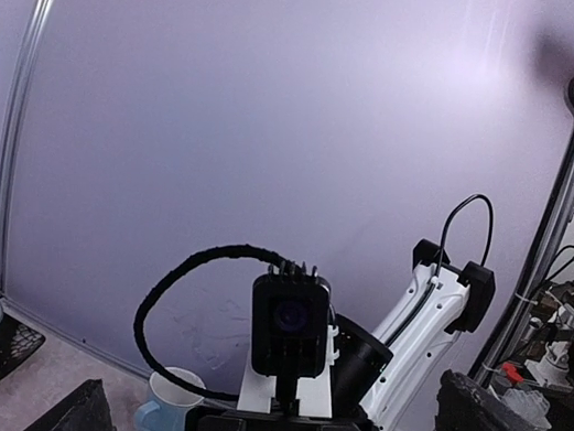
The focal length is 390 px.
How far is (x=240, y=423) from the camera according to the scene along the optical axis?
15.8 cm

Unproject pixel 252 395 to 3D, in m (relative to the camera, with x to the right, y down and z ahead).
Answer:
(-0.017, 0.094, 0.188)

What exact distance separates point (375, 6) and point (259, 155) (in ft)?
1.00

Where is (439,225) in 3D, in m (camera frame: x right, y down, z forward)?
(0.246, 0.016, 0.598)

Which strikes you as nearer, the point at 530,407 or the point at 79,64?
the point at 79,64

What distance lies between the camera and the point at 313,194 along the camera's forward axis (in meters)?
0.61

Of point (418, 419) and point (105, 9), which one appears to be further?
point (418, 419)

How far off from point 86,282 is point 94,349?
0.458 feet

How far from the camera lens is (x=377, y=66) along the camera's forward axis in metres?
0.56

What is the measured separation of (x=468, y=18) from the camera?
529mm

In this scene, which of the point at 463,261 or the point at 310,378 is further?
the point at 463,261

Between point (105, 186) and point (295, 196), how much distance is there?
345 millimetres

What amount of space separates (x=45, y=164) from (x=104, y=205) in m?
0.16

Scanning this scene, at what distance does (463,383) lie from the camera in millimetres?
85

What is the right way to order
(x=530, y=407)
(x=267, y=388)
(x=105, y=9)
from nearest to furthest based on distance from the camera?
(x=267, y=388), (x=105, y=9), (x=530, y=407)

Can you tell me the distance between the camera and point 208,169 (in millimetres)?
623

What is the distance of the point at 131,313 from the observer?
27.34 inches

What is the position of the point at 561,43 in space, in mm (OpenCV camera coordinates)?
(479, -293, 512)

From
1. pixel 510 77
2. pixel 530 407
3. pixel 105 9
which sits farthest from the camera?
pixel 530 407

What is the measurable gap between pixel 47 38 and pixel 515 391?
1.21m

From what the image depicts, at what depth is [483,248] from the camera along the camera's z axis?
59.8 centimetres

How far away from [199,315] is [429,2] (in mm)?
666

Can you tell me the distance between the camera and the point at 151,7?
0.58 meters
